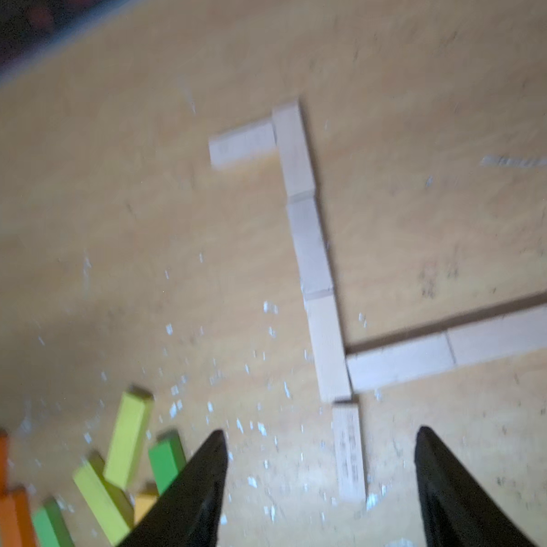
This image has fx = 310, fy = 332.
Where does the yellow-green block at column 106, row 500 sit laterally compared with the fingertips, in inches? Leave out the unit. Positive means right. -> -8.8
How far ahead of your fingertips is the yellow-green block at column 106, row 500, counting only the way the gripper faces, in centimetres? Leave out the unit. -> 12.9
